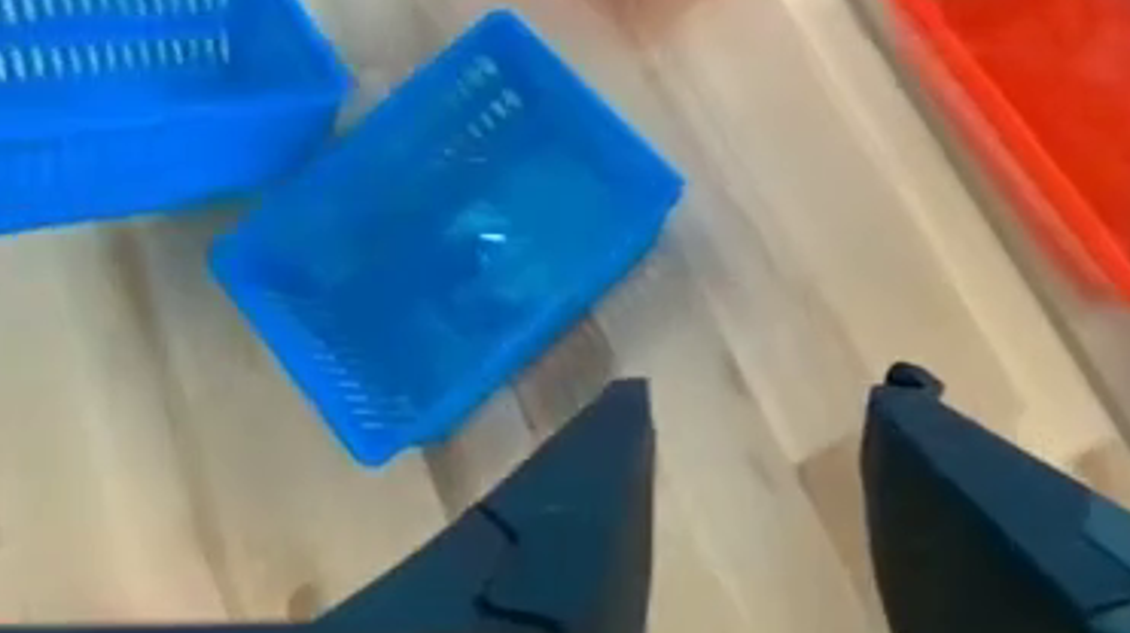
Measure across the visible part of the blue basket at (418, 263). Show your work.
Actual size ~ 15.4 cm
Opposite edges: (291, 373), (601, 104)
Apparent size = sqrt((601 - 291)**2 + (373 - 104)**2) = 410 px
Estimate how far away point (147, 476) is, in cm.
40.9
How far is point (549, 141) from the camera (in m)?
0.428
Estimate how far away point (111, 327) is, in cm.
43.3
